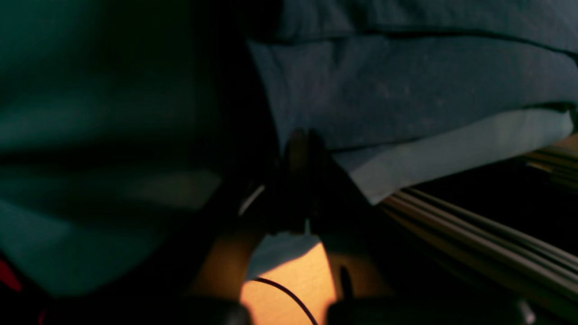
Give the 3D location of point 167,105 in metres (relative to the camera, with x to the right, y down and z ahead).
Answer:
(-0.046, -0.022, 0.088)

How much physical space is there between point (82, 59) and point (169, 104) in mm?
28

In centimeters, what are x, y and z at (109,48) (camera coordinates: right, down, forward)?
(-6.1, -3.9, 8.0)

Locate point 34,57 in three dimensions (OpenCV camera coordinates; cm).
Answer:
(-7.7, -3.2, 7.1)

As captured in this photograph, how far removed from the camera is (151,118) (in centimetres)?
8.6

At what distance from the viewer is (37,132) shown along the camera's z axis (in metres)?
0.076

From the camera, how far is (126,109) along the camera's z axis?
83mm

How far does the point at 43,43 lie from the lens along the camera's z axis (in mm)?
71

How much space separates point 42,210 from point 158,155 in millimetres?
42

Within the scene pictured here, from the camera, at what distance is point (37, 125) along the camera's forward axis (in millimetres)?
75

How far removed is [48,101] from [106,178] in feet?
0.095

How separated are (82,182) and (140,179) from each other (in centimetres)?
1.9

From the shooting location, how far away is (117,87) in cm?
8.2

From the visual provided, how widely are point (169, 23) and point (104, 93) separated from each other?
3.2 centimetres

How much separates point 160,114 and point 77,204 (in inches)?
1.72

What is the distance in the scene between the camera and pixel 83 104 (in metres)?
0.080

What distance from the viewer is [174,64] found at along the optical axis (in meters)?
0.087

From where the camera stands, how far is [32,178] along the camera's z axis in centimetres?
7.9
